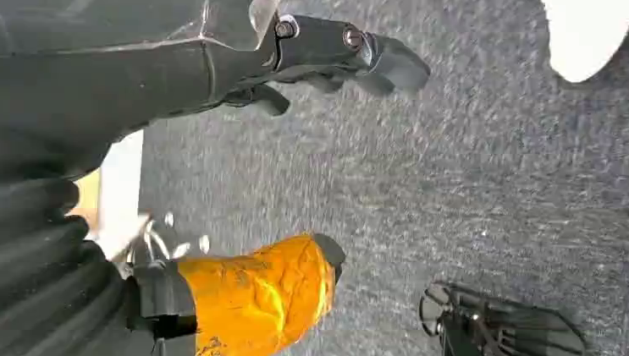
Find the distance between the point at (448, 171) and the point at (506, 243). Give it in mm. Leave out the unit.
133
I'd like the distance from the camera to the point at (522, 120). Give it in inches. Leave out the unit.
18.8
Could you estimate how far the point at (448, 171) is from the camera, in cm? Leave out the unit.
54.4
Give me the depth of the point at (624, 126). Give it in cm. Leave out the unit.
40.5
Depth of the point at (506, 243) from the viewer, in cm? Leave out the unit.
48.9
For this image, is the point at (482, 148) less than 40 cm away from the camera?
No
